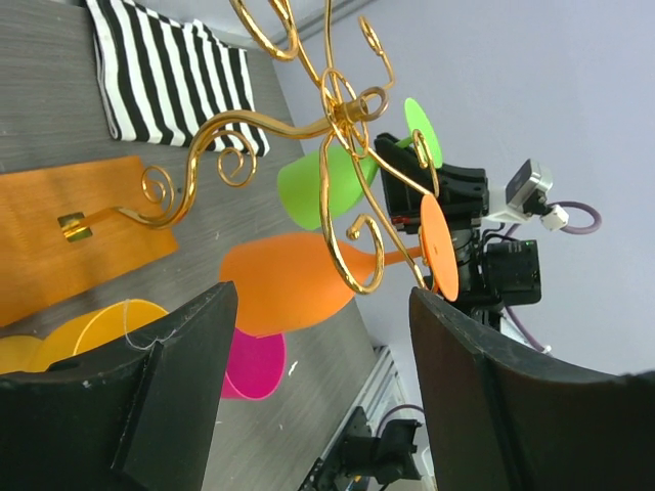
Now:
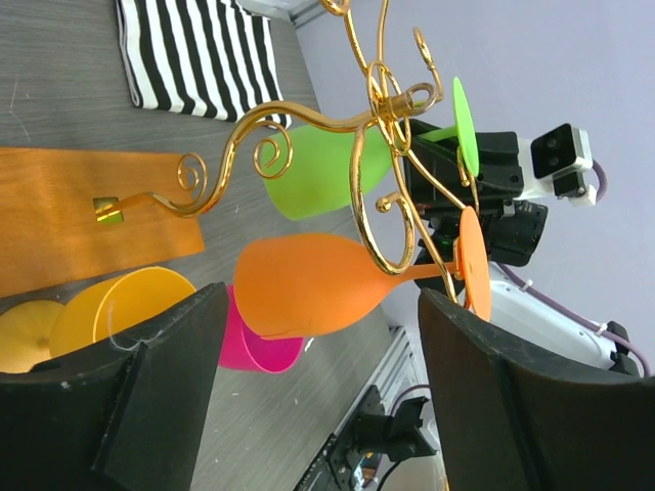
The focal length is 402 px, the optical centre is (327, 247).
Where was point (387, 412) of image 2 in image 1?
[373, 433]
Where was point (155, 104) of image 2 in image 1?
[133, 136]
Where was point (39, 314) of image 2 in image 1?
[15, 350]
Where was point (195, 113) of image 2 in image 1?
[174, 143]
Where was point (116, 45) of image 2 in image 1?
[94, 80]
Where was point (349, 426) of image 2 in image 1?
[336, 449]
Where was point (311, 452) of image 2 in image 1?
[298, 478]
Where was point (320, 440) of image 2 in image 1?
[307, 465]
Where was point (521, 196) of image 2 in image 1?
[492, 215]
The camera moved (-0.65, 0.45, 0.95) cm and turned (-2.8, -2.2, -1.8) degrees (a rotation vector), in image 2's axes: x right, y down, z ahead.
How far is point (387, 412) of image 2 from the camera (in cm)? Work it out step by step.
In image 1: (373, 433)
Lens distortion: small
Without the rotation = (373, 433) rotated by (2.8, 2.2, 1.8) degrees = (382, 412)
Disparity in x = 382 − 387 = -5 px, too small to triangulate
Estimated depth ≈ 81.7 cm
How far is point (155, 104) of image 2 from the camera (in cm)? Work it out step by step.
In image 1: (133, 136)
Lens distortion: small
Without the rotation = (133, 136) rotated by (2.8, 2.2, 1.8) degrees = (153, 111)
Disparity in y = 111 − 104 = 7 px, too small to triangulate
Estimated depth ≈ 46.5 cm
